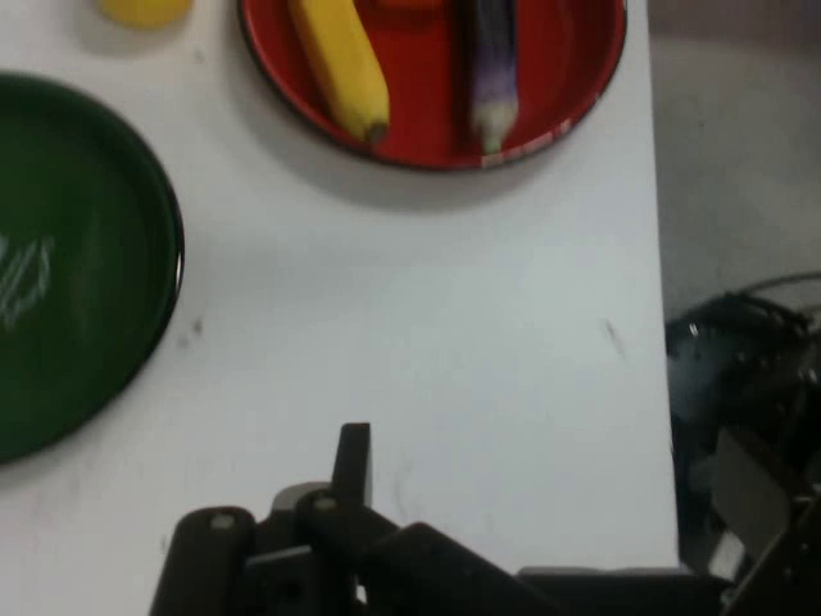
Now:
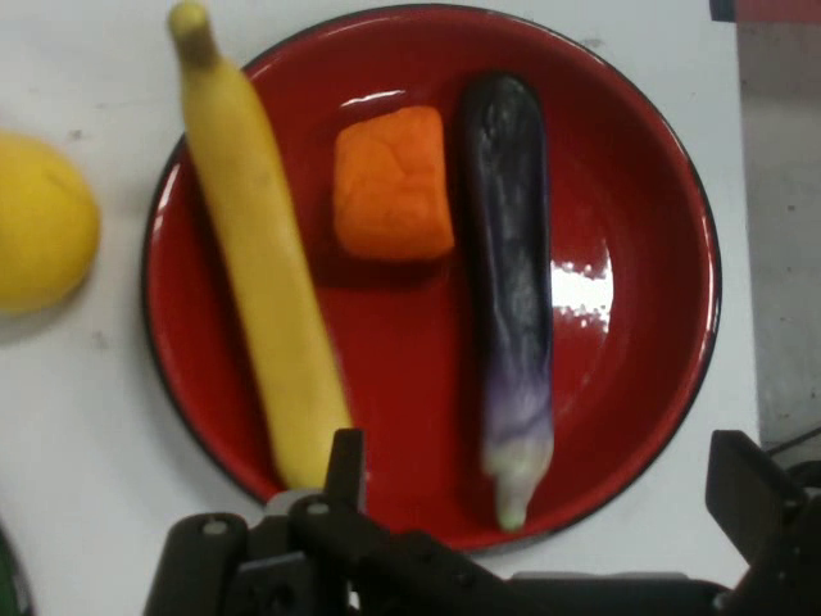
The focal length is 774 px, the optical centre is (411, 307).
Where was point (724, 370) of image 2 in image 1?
[632, 88]
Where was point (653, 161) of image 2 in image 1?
out of view
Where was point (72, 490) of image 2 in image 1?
[186, 150]
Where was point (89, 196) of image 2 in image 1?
out of view
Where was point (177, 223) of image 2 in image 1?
out of view
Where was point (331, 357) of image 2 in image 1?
[371, 42]
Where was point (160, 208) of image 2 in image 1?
out of view
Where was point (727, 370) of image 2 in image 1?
[635, 88]
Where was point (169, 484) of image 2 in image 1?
[254, 148]
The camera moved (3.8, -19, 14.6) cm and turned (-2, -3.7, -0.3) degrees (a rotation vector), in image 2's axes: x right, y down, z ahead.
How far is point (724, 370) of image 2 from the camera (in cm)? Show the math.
In image 1: (632, 88)
Lens distortion: small
Corrected for the turn = (632, 88) rotated by (2, 3.7, 0.3) degrees = (691, 55)
Parallax in y = 55 - 370 = -315 px
Pixels from centre = 55 - 307 = -252 px
Depth = (focal length · move down - pixels from centre · move ahead) / parallax = (774 · (-19) - (-252) · 14.6) / (-315) = (-14706 - (-3679.2)) / (-315) = -11026.8 / (-315) = 35.0 cm
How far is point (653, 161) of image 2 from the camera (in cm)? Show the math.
In image 1: out of view, so can't triangulate
Depth ≈ 35.6 cm
